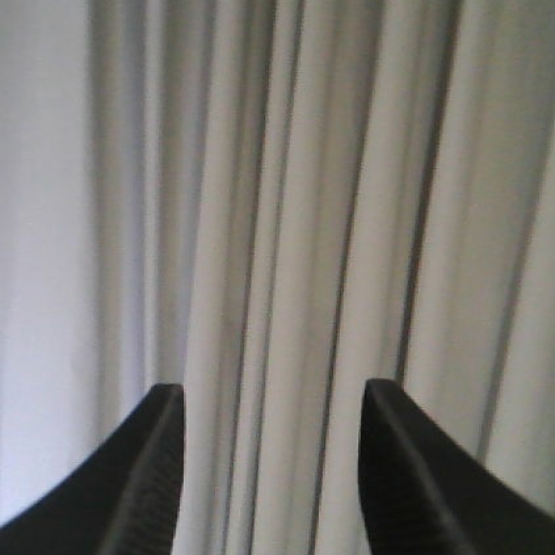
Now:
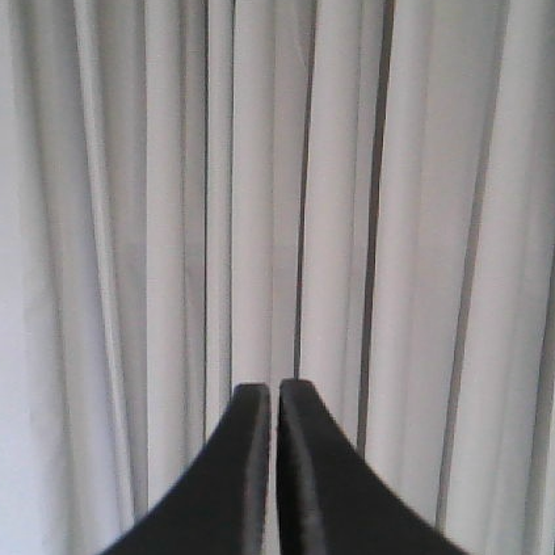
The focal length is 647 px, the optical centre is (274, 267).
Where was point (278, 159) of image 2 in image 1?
[323, 226]
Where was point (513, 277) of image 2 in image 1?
[547, 357]
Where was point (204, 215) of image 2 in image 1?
[248, 274]
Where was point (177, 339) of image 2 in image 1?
[214, 389]
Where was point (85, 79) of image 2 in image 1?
[148, 143]
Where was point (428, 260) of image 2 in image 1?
[463, 333]
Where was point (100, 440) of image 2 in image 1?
hidden
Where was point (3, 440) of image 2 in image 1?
[44, 475]
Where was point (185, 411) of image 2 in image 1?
[216, 458]
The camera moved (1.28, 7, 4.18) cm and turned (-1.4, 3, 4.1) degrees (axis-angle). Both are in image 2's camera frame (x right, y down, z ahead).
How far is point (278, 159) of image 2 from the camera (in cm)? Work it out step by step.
Same point in image 1: (323, 226)
Lens distortion: small
Corrected for the turn = (323, 226) rotated by (1.4, -3, -4.1) degrees = (286, 208)
Parallax in y = 208 - 159 = 49 px
Pixels from centre = 208 - 267 = -59 px
Depth = (focal length * move down - pixels from centre * move ahead) / parallax = (647 * 7 - (-59) * 4.18) / 49 = (4529 - (-246.62)) / 49 = 4775.62 / 49 = 97.5 cm
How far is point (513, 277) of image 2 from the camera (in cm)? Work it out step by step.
Same point in image 1: (547, 357)
Lens distortion: small
Corrected for the turn = (547, 357) rotated by (1.4, -3, -4.1) degrees = (512, 321)
Parallax in y = 321 - 277 = 44 px
Pixels from centre = 321 - 267 = 54 px
Depth = (focal length * move down - pixels from centre * move ahead) / parallax = (647 * 7 - 54 * 4.18) / 44 = (4529 - 225.72) / 44 = 4303.28 / 44 = 97.8 cm
